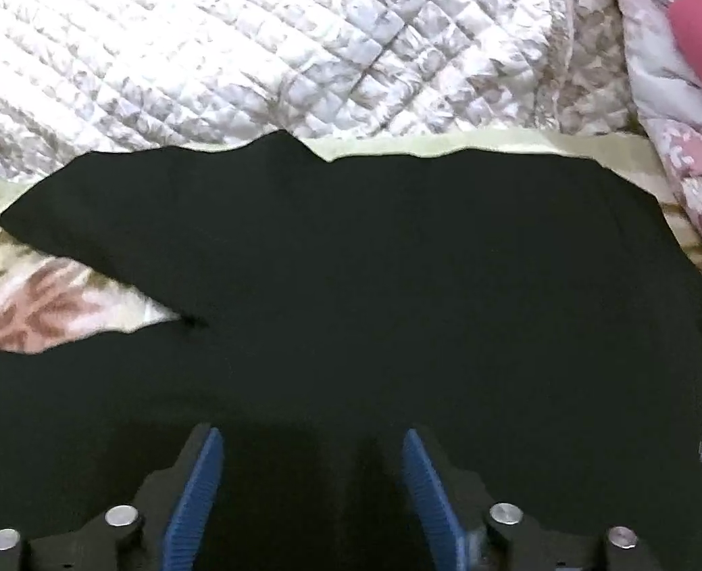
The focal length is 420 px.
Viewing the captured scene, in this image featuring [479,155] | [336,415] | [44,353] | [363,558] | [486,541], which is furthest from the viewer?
[479,155]

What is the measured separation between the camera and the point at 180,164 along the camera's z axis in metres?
0.345

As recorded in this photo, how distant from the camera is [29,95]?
38.5 centimetres

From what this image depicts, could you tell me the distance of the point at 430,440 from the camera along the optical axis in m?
0.112

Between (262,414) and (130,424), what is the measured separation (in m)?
0.067

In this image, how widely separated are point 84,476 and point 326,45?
0.394 meters

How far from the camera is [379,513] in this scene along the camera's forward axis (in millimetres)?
134

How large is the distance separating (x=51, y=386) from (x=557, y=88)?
1.669 feet

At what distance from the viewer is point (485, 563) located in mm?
63

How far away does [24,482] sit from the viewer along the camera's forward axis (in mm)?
146

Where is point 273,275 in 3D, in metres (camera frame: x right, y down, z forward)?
(-0.042, -0.006, 0.224)

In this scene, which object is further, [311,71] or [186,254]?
[311,71]

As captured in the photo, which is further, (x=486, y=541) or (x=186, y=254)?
(x=186, y=254)

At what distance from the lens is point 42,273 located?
276 millimetres

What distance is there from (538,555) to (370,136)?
410 mm

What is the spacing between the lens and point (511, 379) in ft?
0.527

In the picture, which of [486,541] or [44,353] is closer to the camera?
[486,541]

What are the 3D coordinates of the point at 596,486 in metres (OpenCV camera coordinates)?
(0.091, 0.068, 0.119)

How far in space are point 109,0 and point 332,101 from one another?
0.307 meters

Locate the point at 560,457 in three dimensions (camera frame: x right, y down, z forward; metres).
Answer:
(0.079, 0.060, 0.131)

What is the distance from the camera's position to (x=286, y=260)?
0.756 feet

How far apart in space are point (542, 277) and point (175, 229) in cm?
22.5

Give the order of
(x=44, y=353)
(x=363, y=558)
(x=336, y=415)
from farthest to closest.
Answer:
(x=44, y=353), (x=336, y=415), (x=363, y=558)
